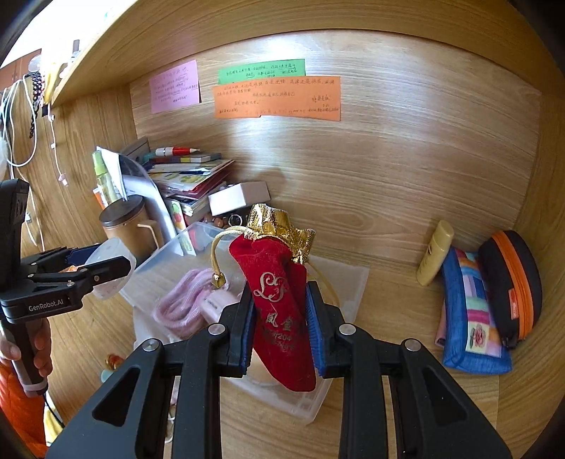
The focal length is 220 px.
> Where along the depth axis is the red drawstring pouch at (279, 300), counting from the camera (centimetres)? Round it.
approximately 9 centimetres
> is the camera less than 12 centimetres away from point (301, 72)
no
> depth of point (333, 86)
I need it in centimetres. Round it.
approximately 23 centimetres
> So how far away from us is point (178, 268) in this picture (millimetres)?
approximately 341 millimetres
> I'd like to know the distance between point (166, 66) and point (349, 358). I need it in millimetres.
approximately 491 millimetres
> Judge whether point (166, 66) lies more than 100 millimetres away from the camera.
yes
